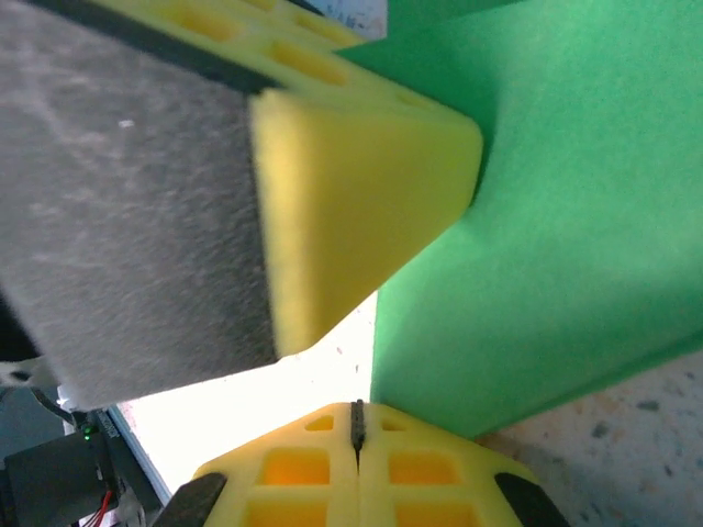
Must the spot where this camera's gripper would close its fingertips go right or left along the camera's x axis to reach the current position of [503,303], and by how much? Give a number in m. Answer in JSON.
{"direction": "right", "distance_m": 0.023}

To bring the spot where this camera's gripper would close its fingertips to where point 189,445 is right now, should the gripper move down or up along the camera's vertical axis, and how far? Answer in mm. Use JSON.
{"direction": "down", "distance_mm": 51}

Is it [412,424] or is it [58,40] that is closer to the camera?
[58,40]

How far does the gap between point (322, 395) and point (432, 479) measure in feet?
0.165

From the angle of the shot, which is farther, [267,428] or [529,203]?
[267,428]

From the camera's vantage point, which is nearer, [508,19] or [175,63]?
[175,63]

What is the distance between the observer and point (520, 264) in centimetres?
6.7

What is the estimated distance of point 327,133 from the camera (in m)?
0.041

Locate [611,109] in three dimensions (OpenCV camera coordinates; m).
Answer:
(0.033, -0.020, 0.054)

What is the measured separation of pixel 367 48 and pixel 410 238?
1.19 inches

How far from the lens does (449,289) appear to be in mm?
76

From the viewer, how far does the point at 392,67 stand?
0.067 m

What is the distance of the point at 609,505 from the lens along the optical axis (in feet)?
0.209

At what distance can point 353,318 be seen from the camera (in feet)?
0.332

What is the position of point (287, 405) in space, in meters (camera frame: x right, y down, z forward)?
(-0.020, 0.042, 0.130)

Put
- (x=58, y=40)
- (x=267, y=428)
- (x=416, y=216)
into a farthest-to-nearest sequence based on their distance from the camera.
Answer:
(x=267, y=428), (x=416, y=216), (x=58, y=40)

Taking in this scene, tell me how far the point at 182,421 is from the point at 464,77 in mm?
203

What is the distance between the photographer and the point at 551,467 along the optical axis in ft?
0.229

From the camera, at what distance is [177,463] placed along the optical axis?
22.7 cm

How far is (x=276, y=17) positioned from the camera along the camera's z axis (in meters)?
0.062

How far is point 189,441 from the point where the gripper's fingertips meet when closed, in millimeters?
147

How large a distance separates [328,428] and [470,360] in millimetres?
29

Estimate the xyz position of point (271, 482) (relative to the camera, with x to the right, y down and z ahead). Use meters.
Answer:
(-0.013, 0.035, 0.069)

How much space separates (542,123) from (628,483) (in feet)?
0.174

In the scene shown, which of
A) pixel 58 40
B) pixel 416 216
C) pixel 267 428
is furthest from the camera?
pixel 267 428

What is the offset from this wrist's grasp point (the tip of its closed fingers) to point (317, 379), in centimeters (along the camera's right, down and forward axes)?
(-1.1, -0.5, 2.3)
